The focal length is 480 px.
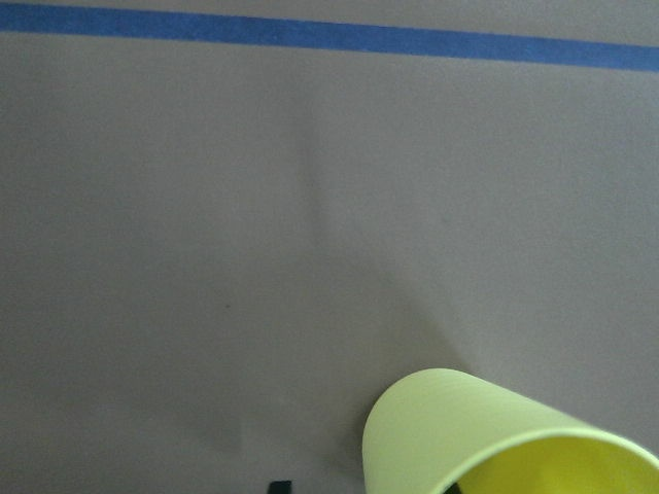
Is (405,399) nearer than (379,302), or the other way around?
(405,399)

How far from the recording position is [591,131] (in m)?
0.187

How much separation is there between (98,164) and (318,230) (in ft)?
0.265

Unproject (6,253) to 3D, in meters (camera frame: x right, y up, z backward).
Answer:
(-0.112, -0.001, -0.166)

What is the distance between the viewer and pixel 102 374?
6.74 inches

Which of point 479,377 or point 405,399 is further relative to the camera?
point 479,377

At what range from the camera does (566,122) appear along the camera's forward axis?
0.186 m

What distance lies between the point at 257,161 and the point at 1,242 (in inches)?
3.66

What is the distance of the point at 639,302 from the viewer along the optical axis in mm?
193

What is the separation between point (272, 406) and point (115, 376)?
0.057 metres

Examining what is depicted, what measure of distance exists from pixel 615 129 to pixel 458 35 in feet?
0.239

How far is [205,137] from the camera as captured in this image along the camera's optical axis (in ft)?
0.562

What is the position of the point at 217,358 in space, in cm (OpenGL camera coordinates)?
(-4.1, -4.0, -17.5)

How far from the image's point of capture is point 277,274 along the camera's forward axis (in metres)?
0.176

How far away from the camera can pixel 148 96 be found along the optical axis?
0.169 m

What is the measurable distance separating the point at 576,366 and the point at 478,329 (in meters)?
0.044

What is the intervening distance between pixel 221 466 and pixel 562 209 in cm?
16.3

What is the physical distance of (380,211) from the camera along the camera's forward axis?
18.0 cm

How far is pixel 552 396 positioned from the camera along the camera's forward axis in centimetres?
19.0

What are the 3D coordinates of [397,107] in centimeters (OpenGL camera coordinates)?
(2.5, 5.3, -17.9)
